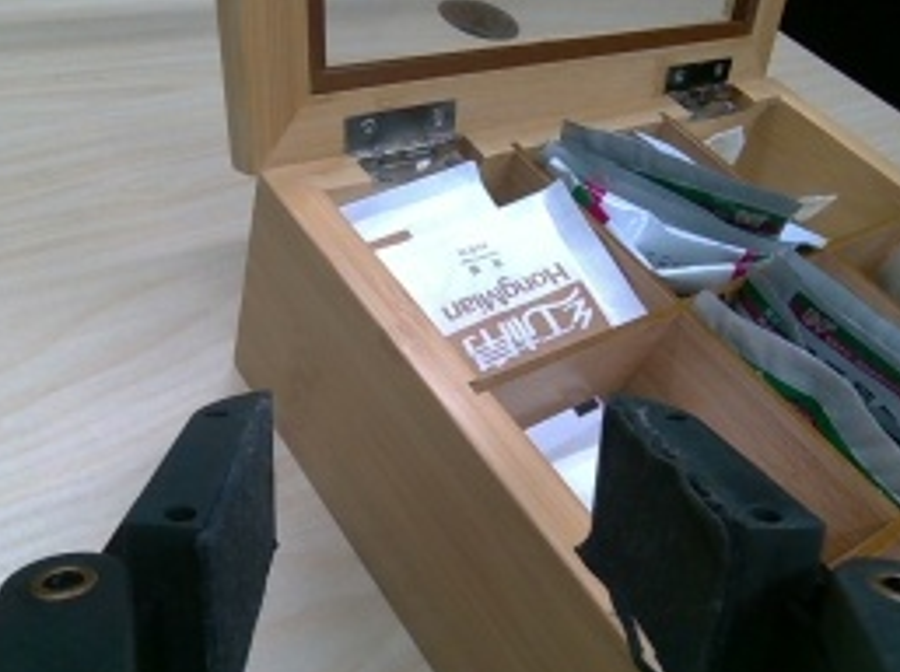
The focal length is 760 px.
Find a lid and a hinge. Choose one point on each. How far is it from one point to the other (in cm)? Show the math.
Lid: pixel (330, 57), depth ≈ 19.7 cm
Hinge: pixel (397, 141), depth ≈ 21.0 cm
Offset in the image plane ≈ 2.5 cm
Depth offset = 21.0 − 19.7 = 1.3 cm
Distance = √(offset in the image plane² + depth offset²) = √(2.5² + 1.3²) = 2.8 cm
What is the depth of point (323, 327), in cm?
18.8
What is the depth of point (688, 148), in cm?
24.9
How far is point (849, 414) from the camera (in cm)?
17.6
